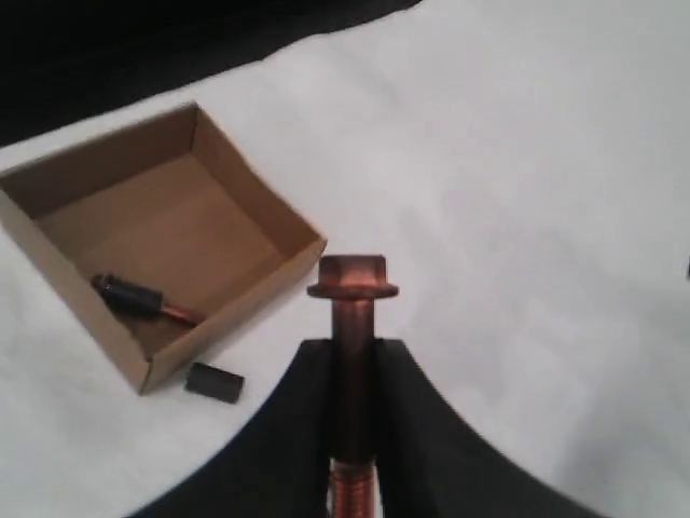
Measured from the camera, the bolt at (x=353, y=292) sits behind point (x=513, y=496) by 1.7 inches.
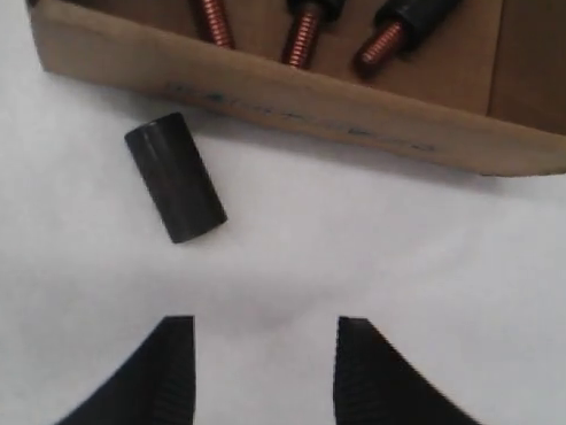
Measured from the camera, point (x=490, y=52) sits behind the cardboard box at (x=308, y=100) by 2.5 inches.
